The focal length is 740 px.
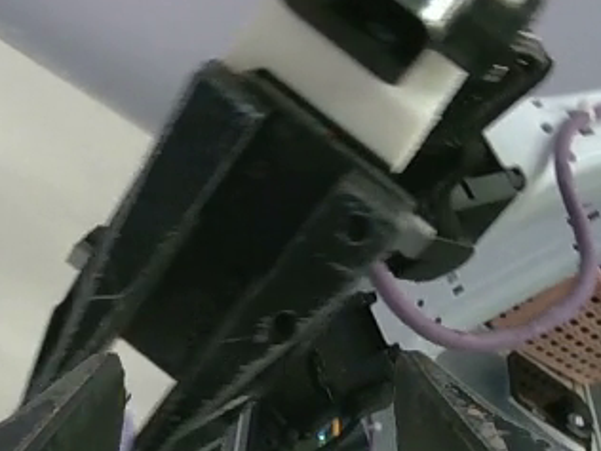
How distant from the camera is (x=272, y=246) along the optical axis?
8.40 inches

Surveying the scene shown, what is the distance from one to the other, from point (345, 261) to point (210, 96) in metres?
0.055

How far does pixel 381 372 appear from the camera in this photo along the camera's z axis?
56.4cm

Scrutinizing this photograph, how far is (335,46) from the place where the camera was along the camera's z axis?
7.96 inches

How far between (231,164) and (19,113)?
0.531 metres

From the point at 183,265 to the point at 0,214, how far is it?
1.355 feet

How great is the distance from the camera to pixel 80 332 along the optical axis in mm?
187

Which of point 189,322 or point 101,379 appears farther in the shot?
point 189,322

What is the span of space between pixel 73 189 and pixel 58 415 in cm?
57.8

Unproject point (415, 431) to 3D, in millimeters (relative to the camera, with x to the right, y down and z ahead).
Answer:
(19, 34, 123)

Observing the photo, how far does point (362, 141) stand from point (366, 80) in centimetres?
1.7

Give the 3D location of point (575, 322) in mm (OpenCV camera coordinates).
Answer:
(346, 123, 946)

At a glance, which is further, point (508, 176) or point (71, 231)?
point (71, 231)

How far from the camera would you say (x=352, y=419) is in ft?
1.910

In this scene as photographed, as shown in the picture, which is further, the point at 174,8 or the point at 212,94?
the point at 174,8

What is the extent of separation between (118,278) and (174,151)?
0.118 ft

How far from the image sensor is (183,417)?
0.187m

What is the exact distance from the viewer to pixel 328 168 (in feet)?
0.658

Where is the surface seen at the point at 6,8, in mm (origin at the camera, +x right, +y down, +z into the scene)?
(-302, -222, 757)

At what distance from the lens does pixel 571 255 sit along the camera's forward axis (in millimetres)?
501

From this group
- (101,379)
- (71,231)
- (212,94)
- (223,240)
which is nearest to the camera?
(101,379)

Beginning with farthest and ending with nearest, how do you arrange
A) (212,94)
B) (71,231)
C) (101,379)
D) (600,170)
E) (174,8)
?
(174,8)
(71,231)
(600,170)
(212,94)
(101,379)

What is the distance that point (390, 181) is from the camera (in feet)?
0.666
